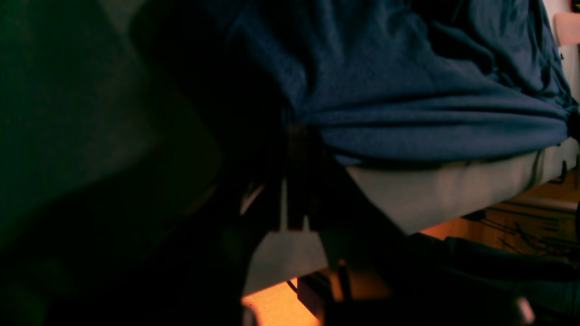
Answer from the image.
Does the point at x=146, y=149 lie beyond 5 centimeters of the camera? -> yes
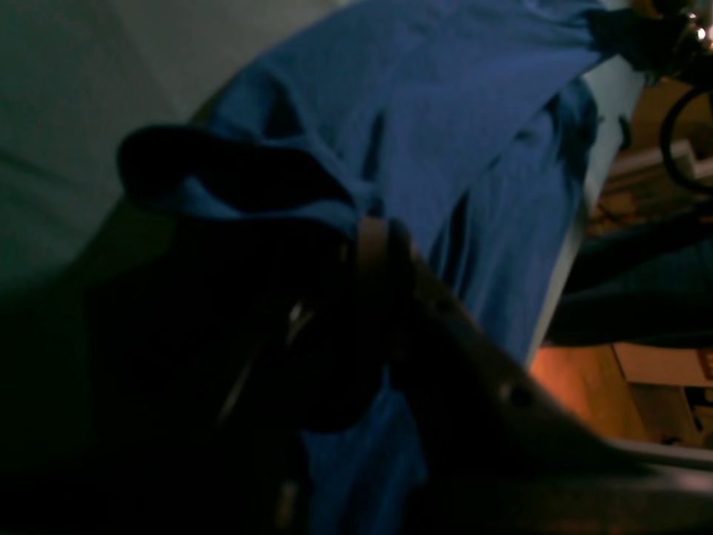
Does the point at x=564, y=420 lie beyond 20 centimeters of the camera? -> no
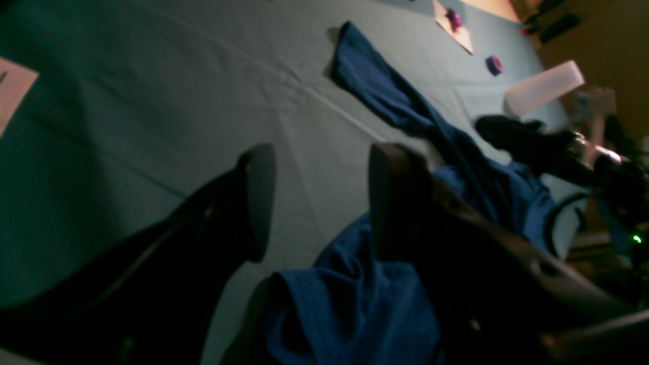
Does the point at x=356, y=253 lie beyond 18 centimeters of the camera? -> yes
